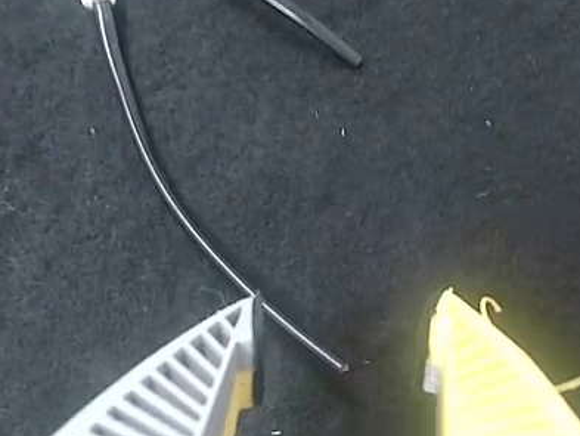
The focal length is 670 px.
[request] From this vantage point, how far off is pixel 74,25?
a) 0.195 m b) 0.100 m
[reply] a
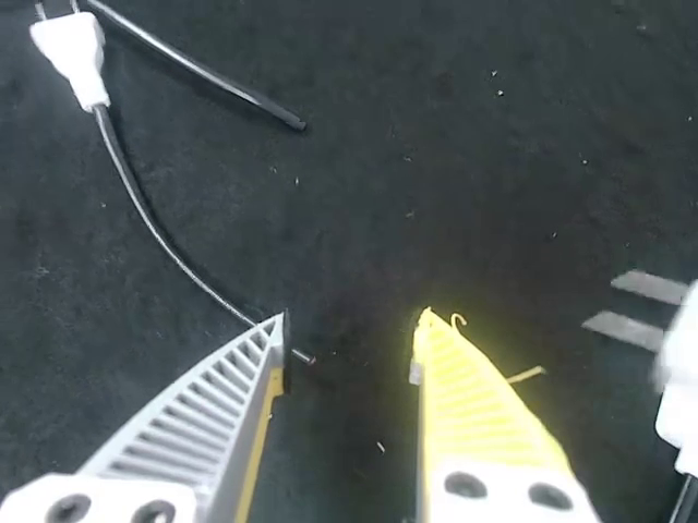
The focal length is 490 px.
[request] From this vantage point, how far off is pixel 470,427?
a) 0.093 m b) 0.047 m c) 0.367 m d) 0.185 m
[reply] a
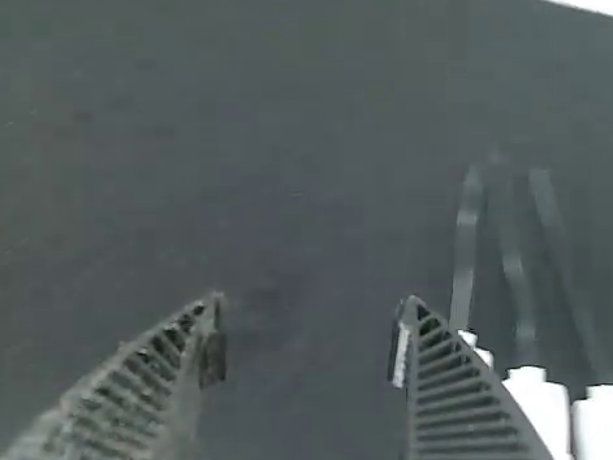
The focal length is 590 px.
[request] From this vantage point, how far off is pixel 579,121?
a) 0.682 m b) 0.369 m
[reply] b
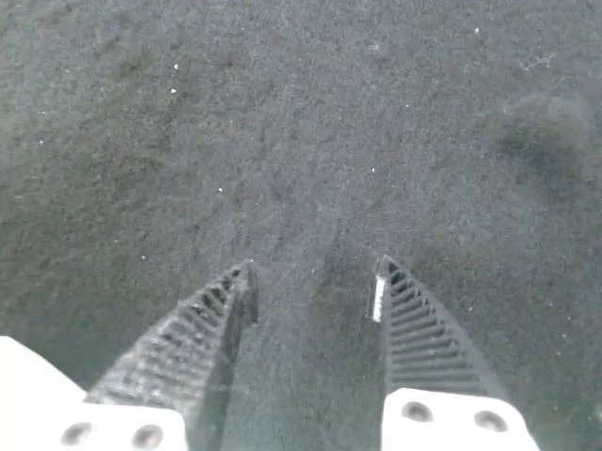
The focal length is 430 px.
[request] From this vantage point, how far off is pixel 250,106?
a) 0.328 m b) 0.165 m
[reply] b
